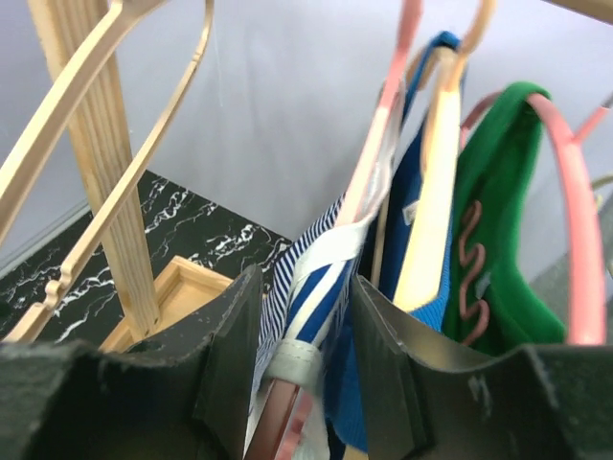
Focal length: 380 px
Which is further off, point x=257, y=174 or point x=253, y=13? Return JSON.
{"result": "point x=257, y=174"}

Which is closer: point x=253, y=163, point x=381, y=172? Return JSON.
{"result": "point x=381, y=172"}

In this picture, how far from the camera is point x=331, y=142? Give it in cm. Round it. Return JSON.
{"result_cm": 57}

